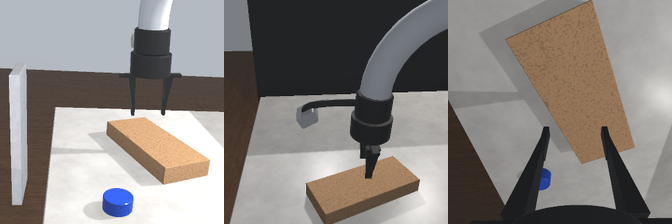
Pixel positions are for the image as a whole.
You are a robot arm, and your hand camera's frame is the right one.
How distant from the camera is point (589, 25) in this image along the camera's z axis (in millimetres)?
144

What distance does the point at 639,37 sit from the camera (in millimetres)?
176

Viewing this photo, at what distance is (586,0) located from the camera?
0.156 meters

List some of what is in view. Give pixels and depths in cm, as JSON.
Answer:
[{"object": "box", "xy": [575, 79], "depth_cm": 18.3}]

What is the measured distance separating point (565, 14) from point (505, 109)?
182mm

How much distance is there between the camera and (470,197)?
2.223 m

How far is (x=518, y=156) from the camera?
1.082ft

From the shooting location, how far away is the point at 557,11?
166mm

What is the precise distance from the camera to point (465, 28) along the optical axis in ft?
0.611

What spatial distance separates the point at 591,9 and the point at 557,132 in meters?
0.211

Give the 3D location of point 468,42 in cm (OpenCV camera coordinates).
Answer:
(-11.7, -9.5, 19.7)

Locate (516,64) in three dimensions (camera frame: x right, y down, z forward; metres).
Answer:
(-0.060, -0.072, 0.210)

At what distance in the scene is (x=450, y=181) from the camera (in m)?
2.013
